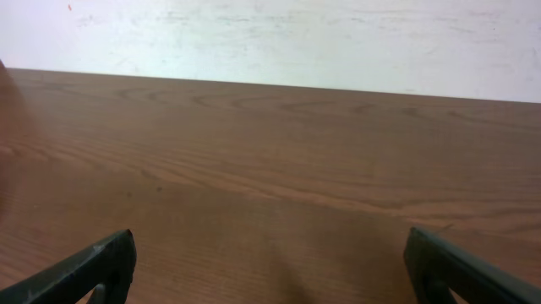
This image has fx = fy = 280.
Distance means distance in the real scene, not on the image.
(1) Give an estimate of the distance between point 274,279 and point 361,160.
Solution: 8.5 in
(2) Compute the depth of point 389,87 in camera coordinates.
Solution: 22.0 in
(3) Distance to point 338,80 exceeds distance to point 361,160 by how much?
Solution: 7.3 in
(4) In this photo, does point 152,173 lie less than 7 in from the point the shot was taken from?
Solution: no
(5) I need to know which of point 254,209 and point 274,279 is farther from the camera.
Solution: point 254,209
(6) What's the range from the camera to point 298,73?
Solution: 23.3 in
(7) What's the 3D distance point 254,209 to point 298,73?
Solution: 14.4 in
